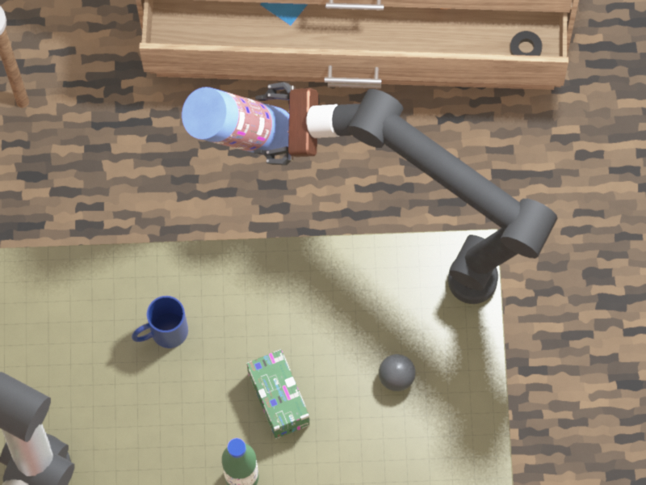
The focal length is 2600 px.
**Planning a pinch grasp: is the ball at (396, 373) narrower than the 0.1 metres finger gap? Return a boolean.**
true

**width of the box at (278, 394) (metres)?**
Close to 0.07 metres.

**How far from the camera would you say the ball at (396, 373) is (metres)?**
Looks like 4.62 metres.

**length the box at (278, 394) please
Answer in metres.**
Somewhere around 0.14 metres.

